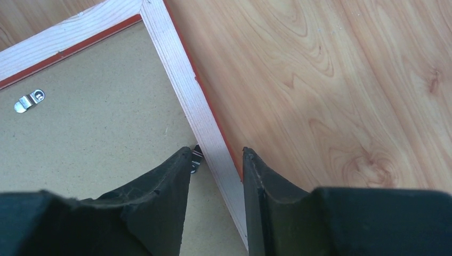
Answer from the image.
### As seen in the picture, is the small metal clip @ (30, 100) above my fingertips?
Yes

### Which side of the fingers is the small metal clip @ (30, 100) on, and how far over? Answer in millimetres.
123 millimetres to the left

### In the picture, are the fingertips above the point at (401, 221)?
Yes

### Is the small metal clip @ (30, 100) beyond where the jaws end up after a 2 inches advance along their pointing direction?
No

